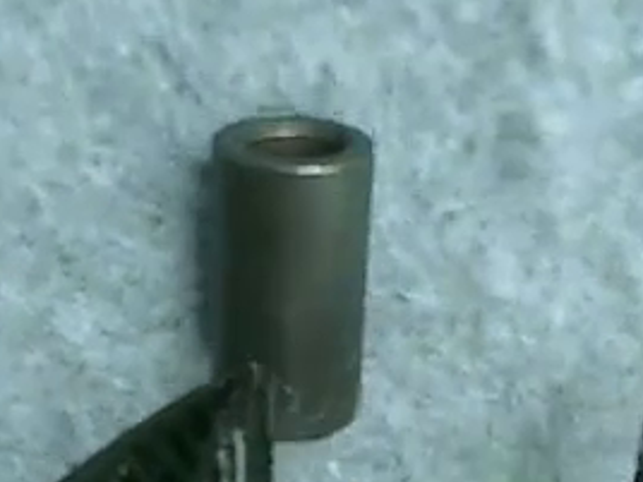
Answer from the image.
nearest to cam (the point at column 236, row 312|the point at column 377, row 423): The point at column 236, row 312.
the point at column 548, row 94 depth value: 0.122 m.
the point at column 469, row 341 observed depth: 0.135 m.
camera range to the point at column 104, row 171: 0.128 m.
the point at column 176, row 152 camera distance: 0.127 m.
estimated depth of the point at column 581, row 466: 0.142 m.
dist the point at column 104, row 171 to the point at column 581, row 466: 0.072 m.
